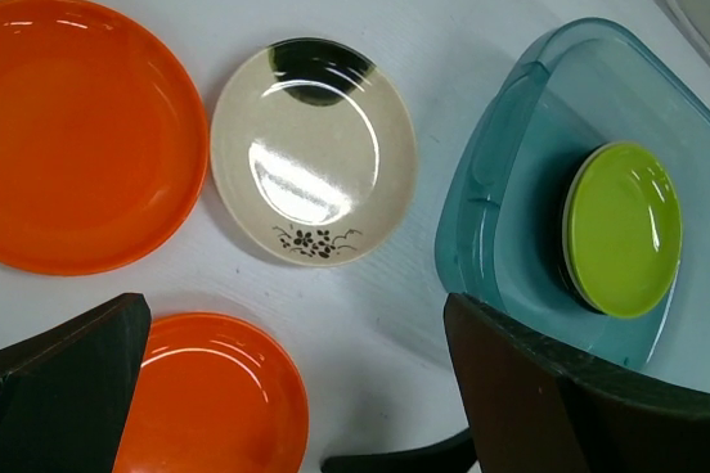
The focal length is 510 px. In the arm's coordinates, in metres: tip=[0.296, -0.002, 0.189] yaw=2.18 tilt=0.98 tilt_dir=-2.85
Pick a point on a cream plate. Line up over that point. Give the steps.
Cream plate: pixel (314, 145)
Spot straight below the gripper: (184, 282)
Gap right in the image ≈ 0.086 m
Gap up in the image ≈ 0.091 m
Image right, in the arm's axes = (cos(yaw), sin(yaw)) = (cos(2.18), sin(2.18)) = (-0.572, 0.820)
Image up, in the arm's axes = (-sin(yaw), cos(yaw)) = (-0.820, -0.572)
Move = gap right · image right + gap up · image up = 0.086 · (-0.572, 0.820) + 0.091 · (-0.820, -0.572) = (-0.124, 0.018) m
Goal = tip + move = (0.296, -0.002) + (-0.124, 0.018) = (0.172, 0.016) m
Distance to move = √((-0.124)² + 0.018²) = 0.125 m
Already lined up (within 0.02 m)? 0.125 ≥ 0.02, so no
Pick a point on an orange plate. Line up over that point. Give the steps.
Orange plate: pixel (54, 122)
Spot straight below the gripper: (184, 282)
Gap right in the image ≈ -0.072 m
Gap up in the image ≈ 0.091 m
Image right, in the arm's axes = (cos(yaw), sin(yaw)) = (cos(2.18), sin(2.18)) = (-0.572, 0.820)
Image up, in the arm's axes = (-sin(yaw), cos(yaw)) = (-0.820, -0.572)
Move = gap right · image right + gap up · image up = -0.072 · (-0.572, 0.820) + 0.091 · (-0.820, -0.572) = (-0.033, -0.111) m
Goal = tip + move = (0.296, -0.002) + (-0.033, -0.111) = (0.263, -0.113) m
Distance to move = √((-0.033)² + (-0.111)²) = 0.116 m
Already lined up (within 0.02 m)? 0.116 ≥ 0.02, so no
